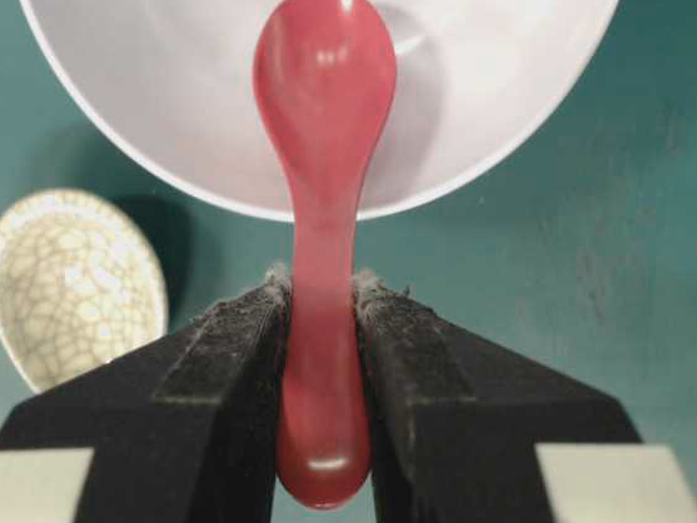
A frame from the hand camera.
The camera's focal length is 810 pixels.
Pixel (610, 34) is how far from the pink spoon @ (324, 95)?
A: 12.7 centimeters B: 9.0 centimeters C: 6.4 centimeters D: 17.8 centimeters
A
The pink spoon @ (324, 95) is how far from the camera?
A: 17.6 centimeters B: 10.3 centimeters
A
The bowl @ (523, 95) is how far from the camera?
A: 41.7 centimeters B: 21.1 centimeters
B
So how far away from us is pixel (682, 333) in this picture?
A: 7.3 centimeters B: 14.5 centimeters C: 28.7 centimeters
C
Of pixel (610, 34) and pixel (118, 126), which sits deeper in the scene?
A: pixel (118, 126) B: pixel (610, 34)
B
